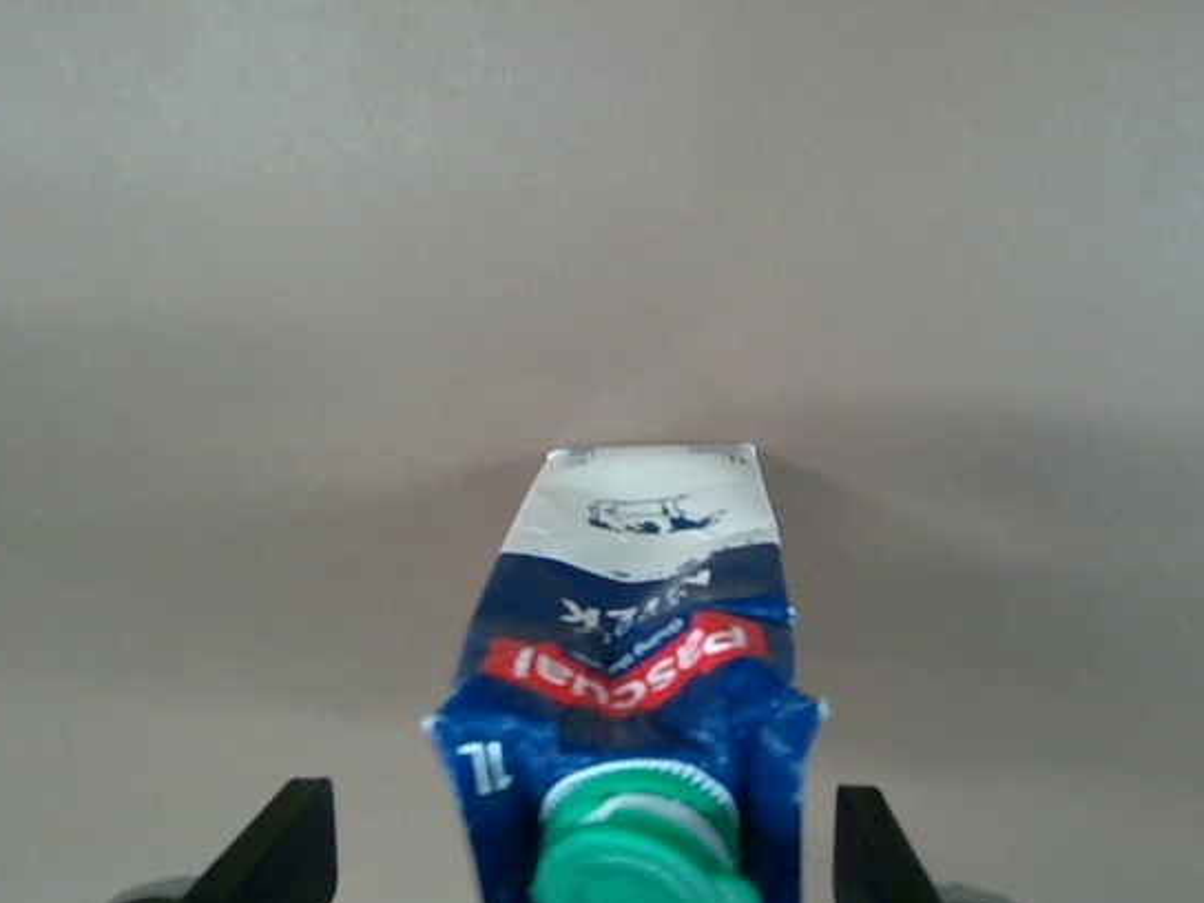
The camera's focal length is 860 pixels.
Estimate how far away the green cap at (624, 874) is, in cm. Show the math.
True size ≈ 3.0 cm
Endpoints: (533, 884), (735, 864)
Size in the image = √((735 - 533)² + (884 - 864)²) = 203 px
Depth = focal length × true size / size in the image = 860 × 3.0 / 203 = 12.7 cm
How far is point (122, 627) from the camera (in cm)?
33.9
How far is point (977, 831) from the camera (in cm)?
34.7
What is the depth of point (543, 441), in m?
0.309
